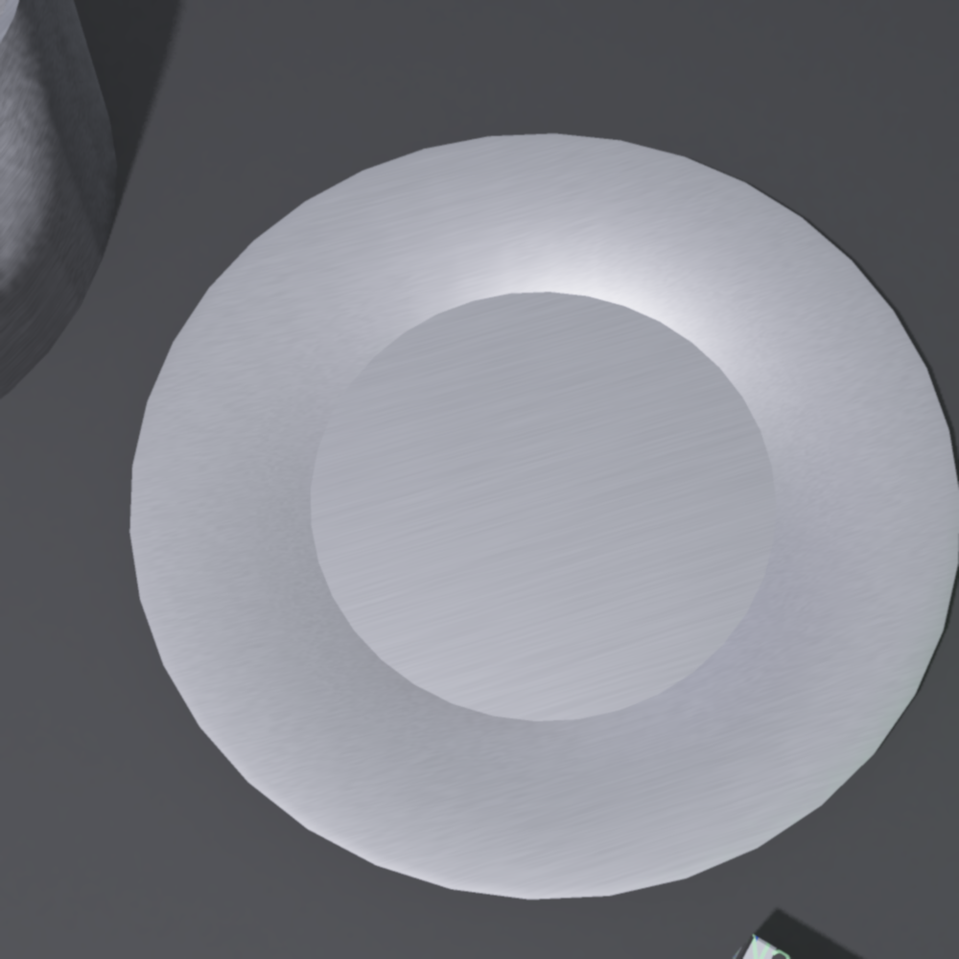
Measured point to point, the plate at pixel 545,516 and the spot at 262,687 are 9.1 centimeters apart.
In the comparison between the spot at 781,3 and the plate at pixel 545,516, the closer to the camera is the plate at pixel 545,516.
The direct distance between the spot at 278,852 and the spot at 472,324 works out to 16.1 centimeters.
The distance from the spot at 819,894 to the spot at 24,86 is 28.7 centimeters.
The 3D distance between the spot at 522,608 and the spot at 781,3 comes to 22.2 centimeters.
